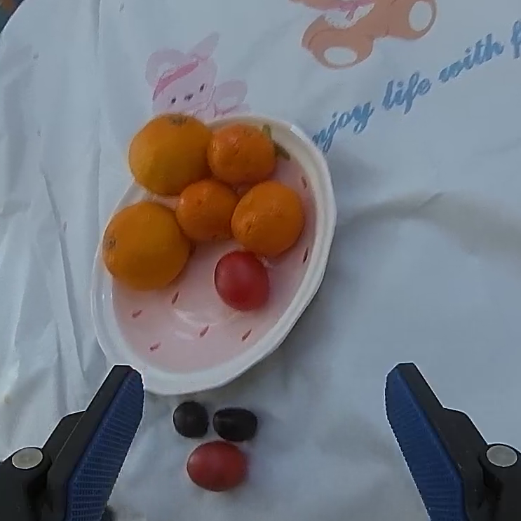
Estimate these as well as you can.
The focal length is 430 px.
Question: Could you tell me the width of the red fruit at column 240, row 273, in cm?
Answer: About 3.2 centimeters.

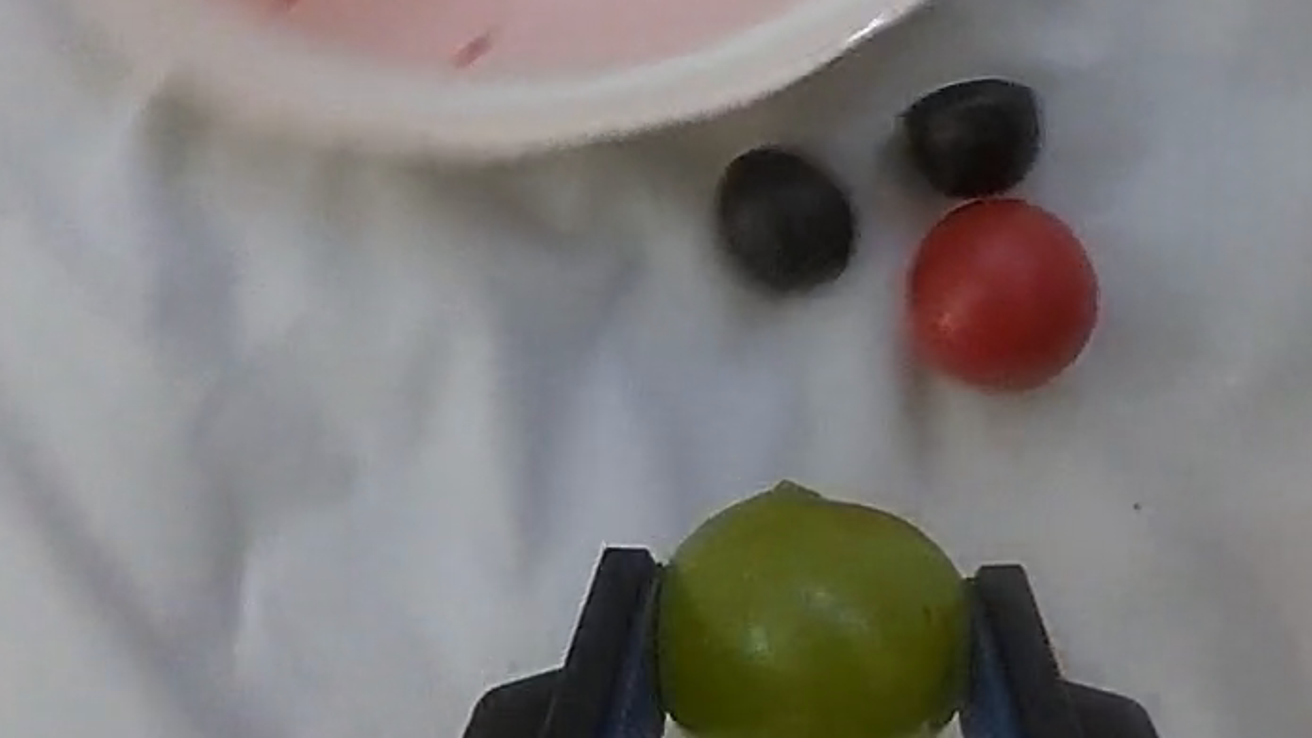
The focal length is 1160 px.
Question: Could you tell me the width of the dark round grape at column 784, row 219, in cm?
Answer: About 2.1 centimeters.

